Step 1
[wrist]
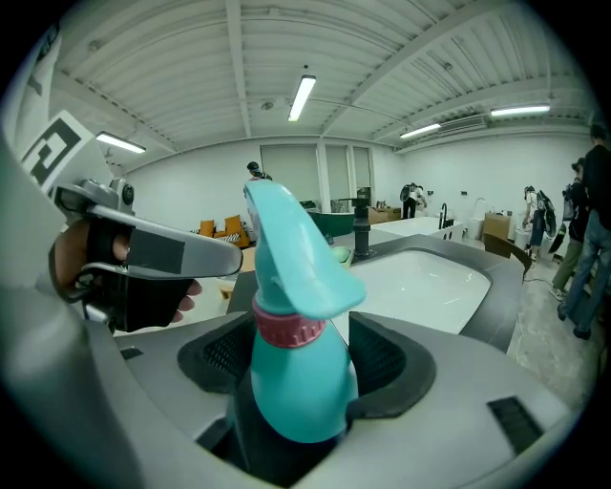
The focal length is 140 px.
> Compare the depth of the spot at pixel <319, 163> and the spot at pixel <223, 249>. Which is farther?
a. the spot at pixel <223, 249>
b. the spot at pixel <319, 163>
b.
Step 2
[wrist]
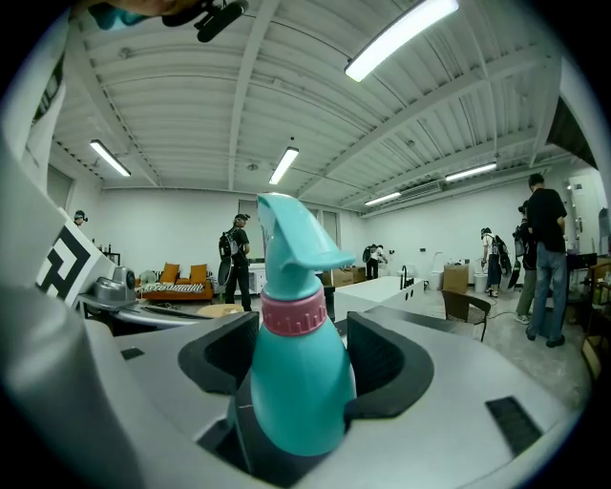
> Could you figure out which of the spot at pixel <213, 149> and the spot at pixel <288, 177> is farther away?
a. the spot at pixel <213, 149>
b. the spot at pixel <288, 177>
b.
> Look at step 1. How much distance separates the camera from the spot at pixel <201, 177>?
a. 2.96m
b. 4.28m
a.
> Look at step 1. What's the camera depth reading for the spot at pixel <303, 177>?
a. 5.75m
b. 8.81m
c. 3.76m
c.
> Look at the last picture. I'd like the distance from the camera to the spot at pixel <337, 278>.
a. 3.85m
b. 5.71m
a.
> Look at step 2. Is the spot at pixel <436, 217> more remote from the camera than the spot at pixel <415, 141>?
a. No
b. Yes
b.
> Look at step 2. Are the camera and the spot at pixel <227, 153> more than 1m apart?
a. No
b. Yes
b.
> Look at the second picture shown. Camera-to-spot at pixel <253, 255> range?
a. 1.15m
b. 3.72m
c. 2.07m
b.
